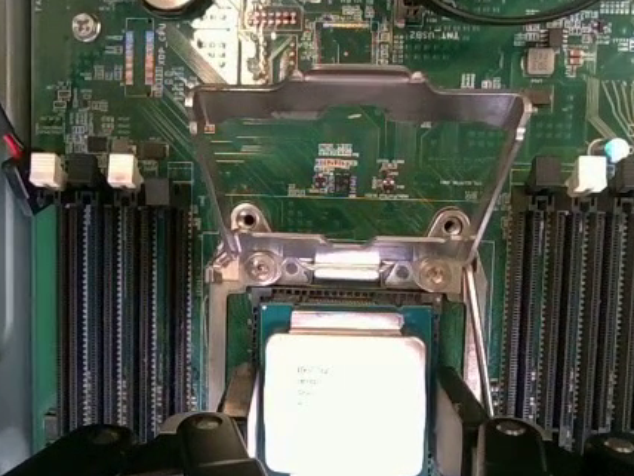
* **estimated depth of the cpu at 345,408 (centimetres):** 15.5
* **estimated depth of the surface at 135,85 (centimetres):** 16.1
* **estimated depth of the socket at 341,294 (centimetres):** 15.9
* **estimated depth of the surface at 144,45 (centimetres):** 16.0
* **estimated depth of the surface at 415,100 (centimetres):** 10.3
* **estimated depth of the surface at 88,470 (centimetres):** 9.0
* **camera depth of the surface at 378,364 (centimetres):** 15.3
